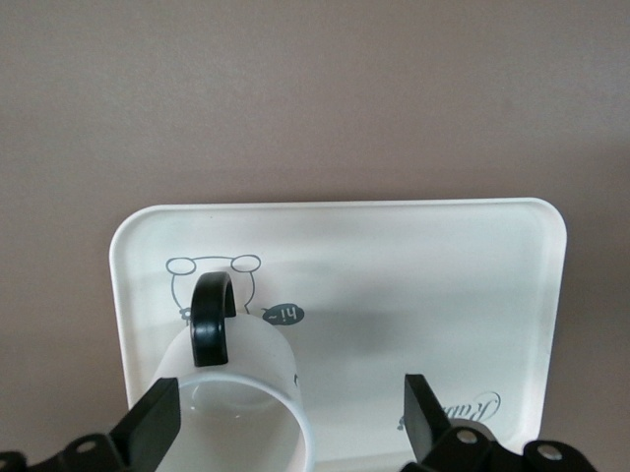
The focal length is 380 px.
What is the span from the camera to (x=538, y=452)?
0.096m

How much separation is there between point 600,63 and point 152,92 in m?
0.295

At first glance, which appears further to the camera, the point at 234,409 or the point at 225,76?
the point at 234,409

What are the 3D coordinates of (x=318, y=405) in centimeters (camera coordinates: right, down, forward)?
(0.0, 12.2, 28.0)

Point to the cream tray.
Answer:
(443, 295)

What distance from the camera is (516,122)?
0.259 metres

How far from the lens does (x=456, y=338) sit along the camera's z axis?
286mm

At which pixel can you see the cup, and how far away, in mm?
(236,393), 266 mm

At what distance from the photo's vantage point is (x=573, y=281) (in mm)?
292

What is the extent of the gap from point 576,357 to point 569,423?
0.202 feet

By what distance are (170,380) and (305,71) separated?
7.36 inches

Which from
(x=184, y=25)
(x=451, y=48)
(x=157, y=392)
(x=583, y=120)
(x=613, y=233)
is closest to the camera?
(x=157, y=392)

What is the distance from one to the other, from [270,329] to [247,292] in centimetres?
3.1

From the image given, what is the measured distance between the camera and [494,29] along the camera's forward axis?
0.244 meters

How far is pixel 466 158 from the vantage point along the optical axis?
0.850ft

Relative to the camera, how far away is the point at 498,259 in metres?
0.277

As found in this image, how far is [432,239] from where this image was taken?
266 mm

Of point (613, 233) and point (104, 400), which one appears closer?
point (104, 400)

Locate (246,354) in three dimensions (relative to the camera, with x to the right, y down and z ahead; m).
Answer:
(-0.037, 0.059, 0.196)
